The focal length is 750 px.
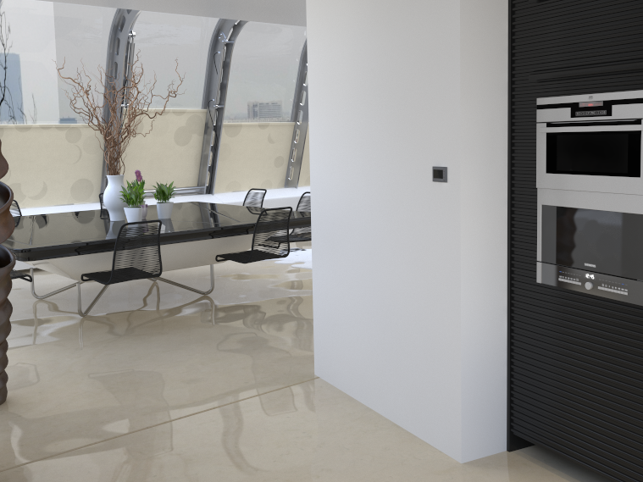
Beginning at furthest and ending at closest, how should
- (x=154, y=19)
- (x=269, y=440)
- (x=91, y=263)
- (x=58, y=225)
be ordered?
1. (x=154, y=19)
2. (x=58, y=225)
3. (x=91, y=263)
4. (x=269, y=440)

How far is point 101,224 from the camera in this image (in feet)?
22.4

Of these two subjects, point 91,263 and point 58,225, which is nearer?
point 91,263

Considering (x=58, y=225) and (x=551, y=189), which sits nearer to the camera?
(x=551, y=189)

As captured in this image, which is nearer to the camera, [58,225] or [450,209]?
[450,209]

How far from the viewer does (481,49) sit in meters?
3.31

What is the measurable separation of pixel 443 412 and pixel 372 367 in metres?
0.65

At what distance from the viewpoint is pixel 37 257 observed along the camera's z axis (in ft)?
18.0

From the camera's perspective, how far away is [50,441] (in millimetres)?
3825

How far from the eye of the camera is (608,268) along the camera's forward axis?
3006 mm

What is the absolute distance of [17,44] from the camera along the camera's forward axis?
8372 millimetres

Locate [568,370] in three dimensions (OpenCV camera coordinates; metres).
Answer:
(1.06, 0.55, 3.26)

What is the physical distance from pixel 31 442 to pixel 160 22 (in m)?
6.67

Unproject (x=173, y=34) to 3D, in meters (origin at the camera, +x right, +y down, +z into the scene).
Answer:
(-1.91, -2.66, 9.54)

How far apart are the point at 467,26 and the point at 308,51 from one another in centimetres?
148

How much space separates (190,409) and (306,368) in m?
0.95

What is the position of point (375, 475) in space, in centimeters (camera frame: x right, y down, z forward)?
(24, 104, 340)

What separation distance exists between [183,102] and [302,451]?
7230mm

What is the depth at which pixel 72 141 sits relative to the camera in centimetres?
917

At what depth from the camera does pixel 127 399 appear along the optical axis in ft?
14.5

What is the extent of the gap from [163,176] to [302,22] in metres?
2.88

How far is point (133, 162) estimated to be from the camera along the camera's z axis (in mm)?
9833

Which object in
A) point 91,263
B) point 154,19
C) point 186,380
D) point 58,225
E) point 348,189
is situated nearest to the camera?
point 348,189
